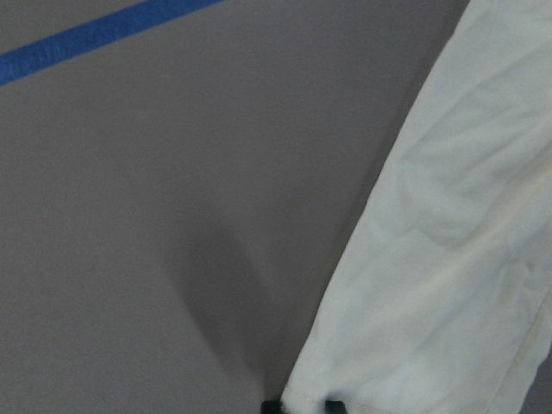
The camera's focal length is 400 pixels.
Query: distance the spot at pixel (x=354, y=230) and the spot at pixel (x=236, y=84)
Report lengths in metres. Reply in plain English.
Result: The vector from the spot at pixel (x=354, y=230) to the spot at pixel (x=236, y=84) has a length of 0.074 m.
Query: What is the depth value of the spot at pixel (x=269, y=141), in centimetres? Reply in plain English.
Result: In camera coordinates, the spot at pixel (x=269, y=141) has a depth of 15.8 cm.
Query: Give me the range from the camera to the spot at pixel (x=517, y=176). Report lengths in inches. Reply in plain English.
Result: From the viewpoint of this photo, the spot at pixel (x=517, y=176) is 6.9 in away.
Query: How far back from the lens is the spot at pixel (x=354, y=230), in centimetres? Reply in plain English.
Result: The z-distance from the camera to the spot at pixel (x=354, y=230) is 16.3 cm.
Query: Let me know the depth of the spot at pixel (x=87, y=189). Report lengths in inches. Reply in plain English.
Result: From the lens, the spot at pixel (x=87, y=189) is about 5.8 in away.
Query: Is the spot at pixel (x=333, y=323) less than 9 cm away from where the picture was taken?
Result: no
